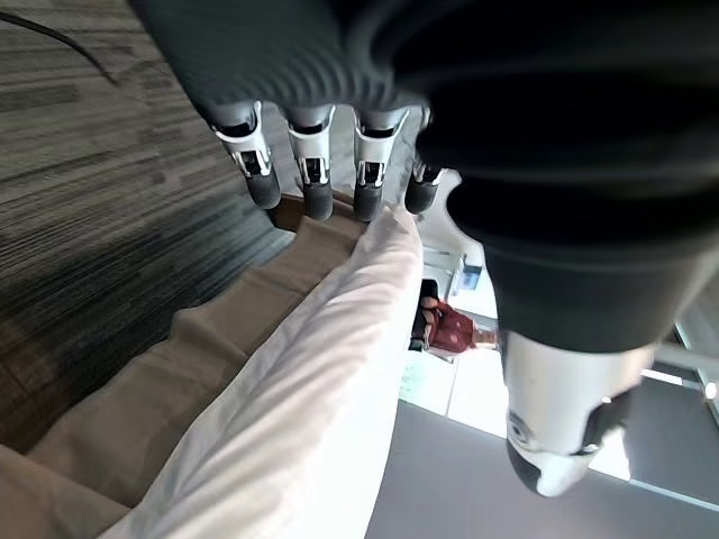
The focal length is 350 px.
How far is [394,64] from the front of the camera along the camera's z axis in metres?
0.067

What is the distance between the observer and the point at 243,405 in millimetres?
447

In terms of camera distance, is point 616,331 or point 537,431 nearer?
point 616,331

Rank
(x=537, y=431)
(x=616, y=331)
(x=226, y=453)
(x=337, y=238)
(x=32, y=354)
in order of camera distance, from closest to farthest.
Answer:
(x=616, y=331), (x=537, y=431), (x=226, y=453), (x=32, y=354), (x=337, y=238)

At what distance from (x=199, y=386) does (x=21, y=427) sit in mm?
372

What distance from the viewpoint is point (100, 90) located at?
0.579 m

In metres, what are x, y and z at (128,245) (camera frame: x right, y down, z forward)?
(-0.474, -0.087, 0.706)

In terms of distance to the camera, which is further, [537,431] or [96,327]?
[96,327]

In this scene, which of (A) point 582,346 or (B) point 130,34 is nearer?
(A) point 582,346

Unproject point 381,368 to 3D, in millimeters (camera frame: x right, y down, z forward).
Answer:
(26, 152, 673)

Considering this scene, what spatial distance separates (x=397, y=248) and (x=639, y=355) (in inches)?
30.40

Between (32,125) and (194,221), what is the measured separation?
35.2cm

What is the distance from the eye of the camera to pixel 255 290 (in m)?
0.676

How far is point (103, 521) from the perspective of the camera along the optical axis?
361mm

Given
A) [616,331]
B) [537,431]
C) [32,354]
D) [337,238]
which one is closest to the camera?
[616,331]

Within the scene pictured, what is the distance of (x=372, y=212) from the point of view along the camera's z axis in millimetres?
169

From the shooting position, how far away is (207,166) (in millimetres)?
832

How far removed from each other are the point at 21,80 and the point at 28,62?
0.027m

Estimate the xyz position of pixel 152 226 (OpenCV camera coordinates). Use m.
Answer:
(-0.448, -0.131, 0.741)

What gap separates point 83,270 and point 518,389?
30.43 inches

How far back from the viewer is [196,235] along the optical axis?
33.80 inches

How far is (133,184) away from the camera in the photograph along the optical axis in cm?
67.9
